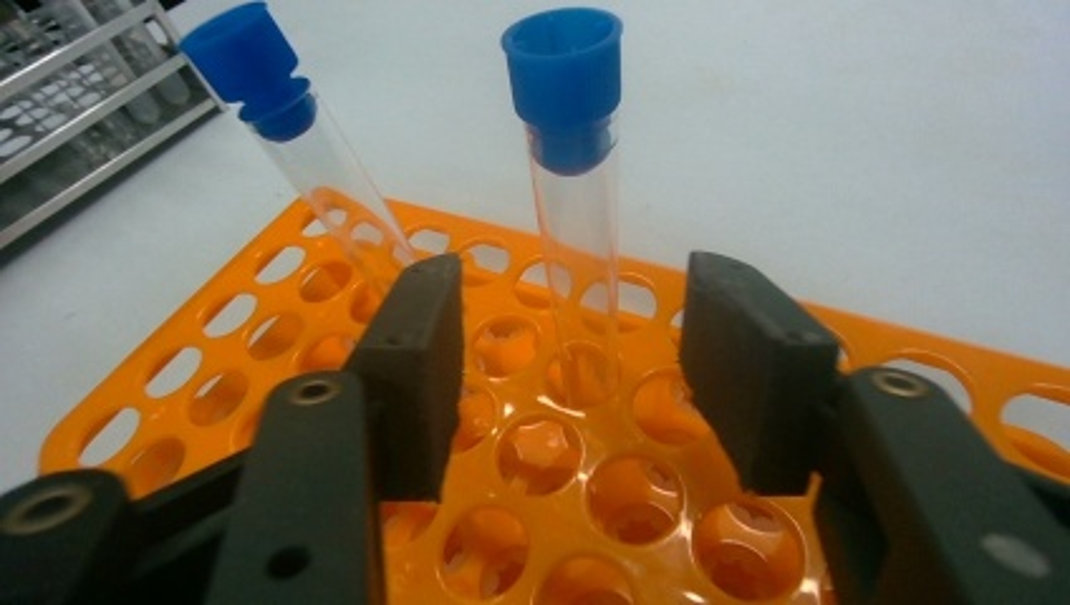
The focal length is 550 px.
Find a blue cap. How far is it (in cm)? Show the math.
Location: (238, 51)
Edges: (223, 97), (295, 50)
Span in the image = sqrt((295 - 223)^2 + (97 - 50)^2) = 86 px
Actual span: about 1.5 cm
Distance from the camera = focal length * actual span / span in the image = 550 * 1.5 / 86 = 9.6 cm
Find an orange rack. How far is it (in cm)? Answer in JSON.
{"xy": [596, 510], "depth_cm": 11.3}
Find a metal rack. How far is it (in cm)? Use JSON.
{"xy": [49, 172], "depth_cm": 31.2}
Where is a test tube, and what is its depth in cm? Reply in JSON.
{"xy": [564, 44], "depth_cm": 7.7}
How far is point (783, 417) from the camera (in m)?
0.074
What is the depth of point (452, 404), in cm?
8.9
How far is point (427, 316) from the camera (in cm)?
8.1
